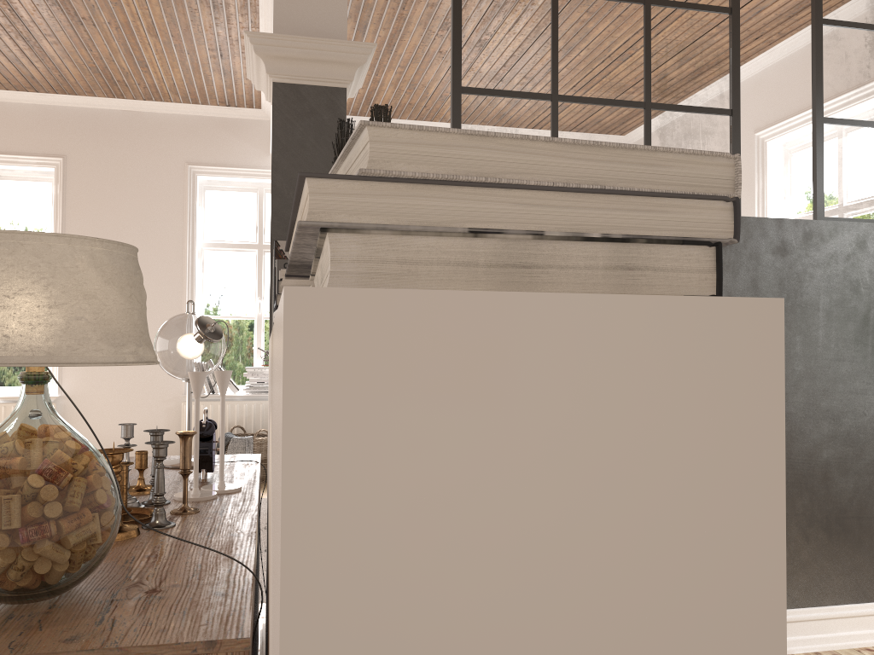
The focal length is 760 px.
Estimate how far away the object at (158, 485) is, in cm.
129.4
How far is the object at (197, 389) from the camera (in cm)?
154.8
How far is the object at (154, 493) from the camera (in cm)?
148.1
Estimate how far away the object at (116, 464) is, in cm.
122.7
